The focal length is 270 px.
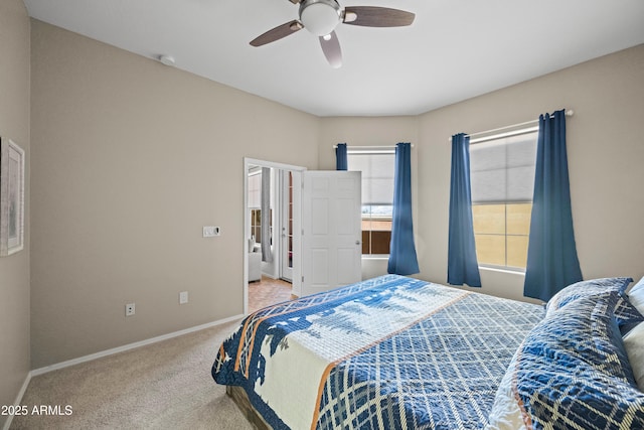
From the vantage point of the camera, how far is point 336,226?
4.12m

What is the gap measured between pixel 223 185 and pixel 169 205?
2.11ft

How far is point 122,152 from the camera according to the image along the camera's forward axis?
258 centimetres

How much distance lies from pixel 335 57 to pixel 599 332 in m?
2.21

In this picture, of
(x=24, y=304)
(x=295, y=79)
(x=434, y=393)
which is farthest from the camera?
(x=295, y=79)

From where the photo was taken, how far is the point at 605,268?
8.75ft

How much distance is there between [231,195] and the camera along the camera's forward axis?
11.0 feet

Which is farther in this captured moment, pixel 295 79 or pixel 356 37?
pixel 295 79

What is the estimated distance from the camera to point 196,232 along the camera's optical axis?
3068 millimetres

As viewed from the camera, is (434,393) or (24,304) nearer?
(434,393)

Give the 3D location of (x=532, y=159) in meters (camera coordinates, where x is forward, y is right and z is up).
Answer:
(3.17, 2.44, 0.64)

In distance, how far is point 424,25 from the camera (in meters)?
2.25

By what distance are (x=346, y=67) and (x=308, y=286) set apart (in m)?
2.92

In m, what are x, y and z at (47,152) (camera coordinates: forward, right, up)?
(2.22, -2.22, 0.51)

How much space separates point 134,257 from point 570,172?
4.49 m

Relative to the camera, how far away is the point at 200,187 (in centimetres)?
309

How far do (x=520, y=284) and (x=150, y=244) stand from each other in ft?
13.5

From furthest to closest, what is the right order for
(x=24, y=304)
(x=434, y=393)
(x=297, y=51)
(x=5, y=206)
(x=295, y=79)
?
(x=295, y=79) > (x=297, y=51) > (x=24, y=304) > (x=5, y=206) > (x=434, y=393)

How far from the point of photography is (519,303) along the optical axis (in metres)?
2.08

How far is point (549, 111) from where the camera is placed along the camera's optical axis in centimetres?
300

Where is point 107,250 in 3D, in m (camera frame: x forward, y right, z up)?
(2.50, -1.96, -0.32)

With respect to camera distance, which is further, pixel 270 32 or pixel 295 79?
pixel 295 79

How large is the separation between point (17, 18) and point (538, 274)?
4.99m
